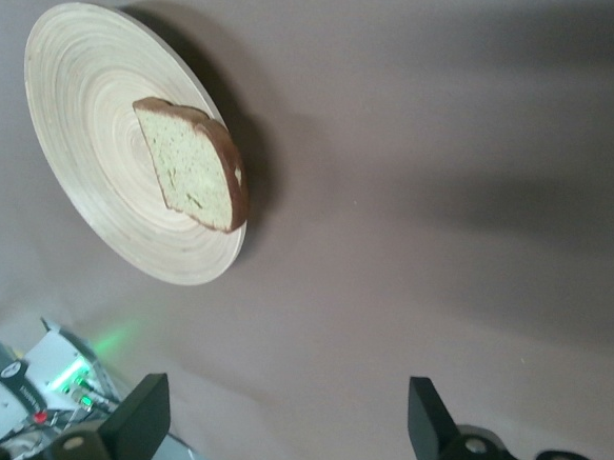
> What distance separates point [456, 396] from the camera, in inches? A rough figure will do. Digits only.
16
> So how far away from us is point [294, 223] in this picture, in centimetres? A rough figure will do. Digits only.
41
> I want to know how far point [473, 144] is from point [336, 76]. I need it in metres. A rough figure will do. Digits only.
0.11
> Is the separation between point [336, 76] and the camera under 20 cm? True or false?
False.
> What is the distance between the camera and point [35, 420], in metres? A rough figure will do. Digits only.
0.93
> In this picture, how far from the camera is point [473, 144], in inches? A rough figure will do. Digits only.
11
